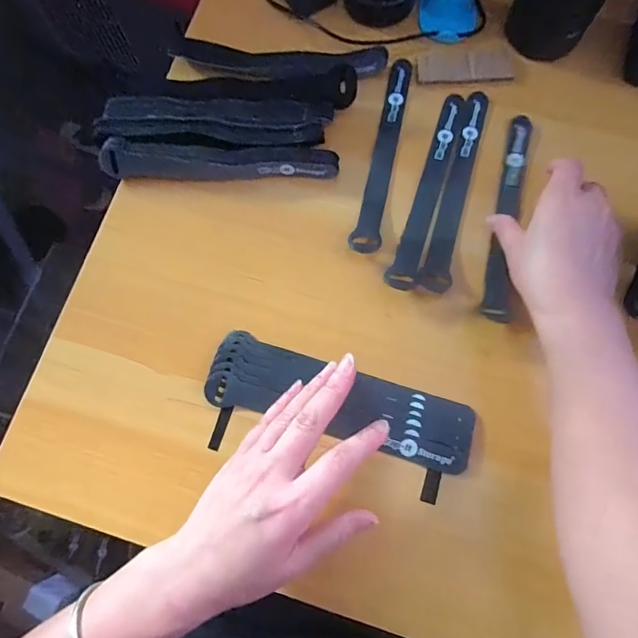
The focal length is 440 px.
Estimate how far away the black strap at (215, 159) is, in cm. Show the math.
Opposite edges: (97, 156), (338, 170)
Real size ~ 20.4 cm
Size in the image = sqrt((338 - 97)**2 + (170 - 156)**2) = 241 px
Distance from the camera = focal length * real size / size in the image = 440 * 20.4 / 241 = 37.2 cm
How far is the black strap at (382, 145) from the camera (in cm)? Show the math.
Opposite edges: (397, 59), (362, 253)
Real size ~ 17.1 cm
Size in the image = sqrt((397 - 362)**2 + (253 - 59)**2) = 197 px
Distance from the camera = focal length * real size / size in the image = 440 * 17.1 / 197 = 38.2 cm
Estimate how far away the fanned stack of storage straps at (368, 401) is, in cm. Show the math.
Opposite edges: (211, 363), (470, 449)
Real size ~ 20.8 cm
Size in the image = sqrt((470 - 211)**2 + (449 - 363)**2) = 273 px
Distance from the camera = focal length * real size / size in the image = 440 * 20.8 / 273 = 33.5 cm
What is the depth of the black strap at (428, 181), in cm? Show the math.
Opposite edges: (461, 96), (396, 289)
Real size ~ 17.1 cm
Size in the image = sqrt((461 - 396)**2 + (289 - 96)**2) = 204 px
Distance from the camera = focal length * real size / size in the image = 440 * 17.1 / 204 = 36.9 cm
